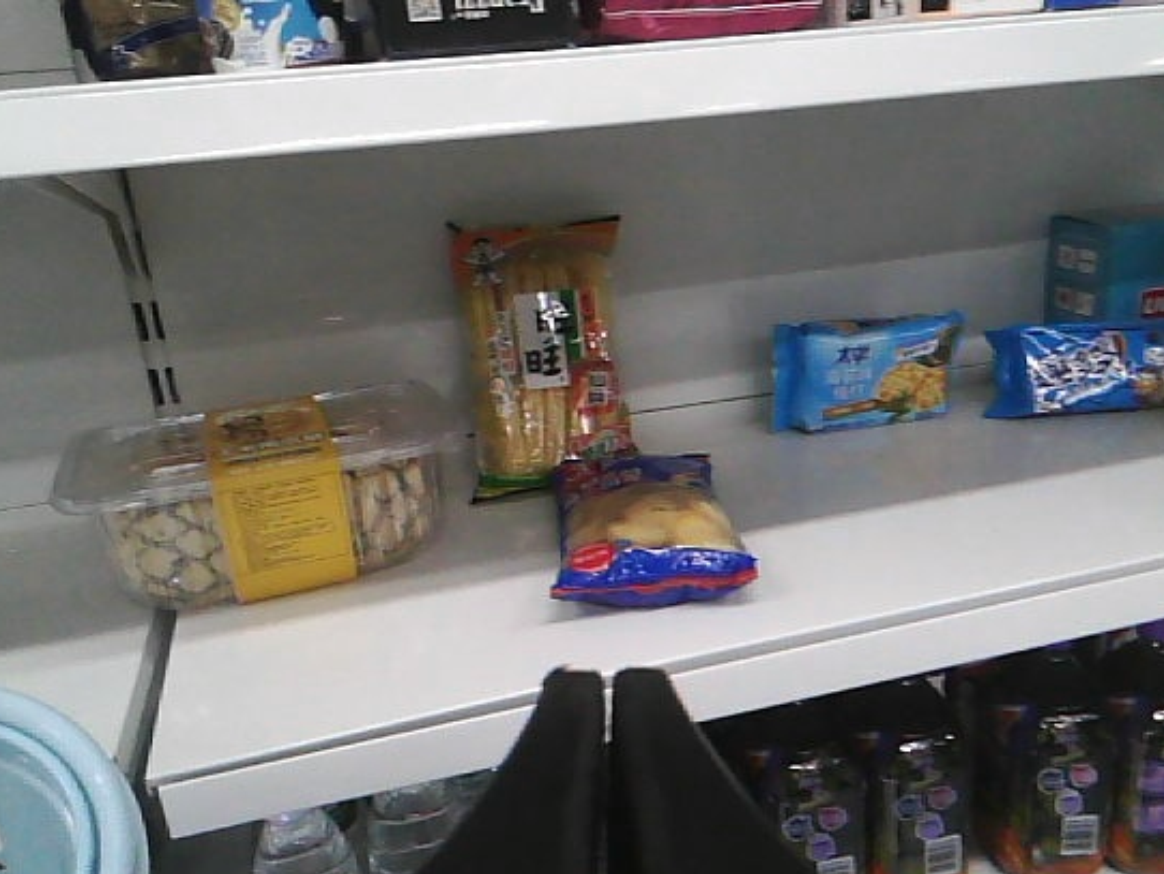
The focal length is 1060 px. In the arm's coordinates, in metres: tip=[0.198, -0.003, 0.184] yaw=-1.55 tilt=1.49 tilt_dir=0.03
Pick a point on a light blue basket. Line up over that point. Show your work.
Light blue basket: at (33, 832)
Going straight down, the gripper lands: below the picture
Offset right in the picture ≈ -0.150 m
Offset up in the picture ≈ 0.112 m
Picture right, in the arm's axes = (cos(yaw), sin(yaw)) = (cos(-1.55), sin(-1.55)) = (0.021, -1.000)
Picture up, in the arm's axes = (-sin(yaw), cos(yaw)) = (1.000, 0.021)
Move = offset right × picture right + offset up × picture up = -0.150 × (0.021, -1.000) + 0.112 × (1.000, 0.021) = (0.109, 0.152) m
New position = tip + move = (0.198, -0.003) + (0.109, 0.152) = (0.307, 0.149) m
Length of the move = √(0.109² + 0.152²) = 0.187 m
Already lined up (within 0.02 m)? 0.187 ≥ 0.02, so no
